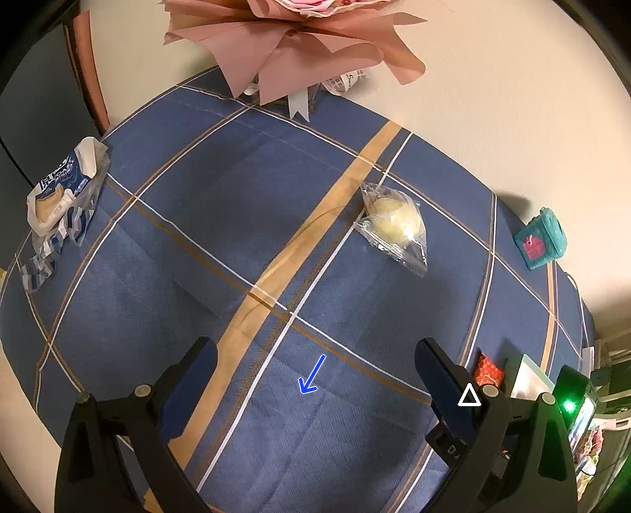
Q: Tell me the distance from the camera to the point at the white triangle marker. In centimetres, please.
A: 6.3
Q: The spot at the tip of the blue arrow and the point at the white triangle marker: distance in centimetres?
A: 15.6
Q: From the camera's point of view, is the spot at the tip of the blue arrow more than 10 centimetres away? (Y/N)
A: Y.
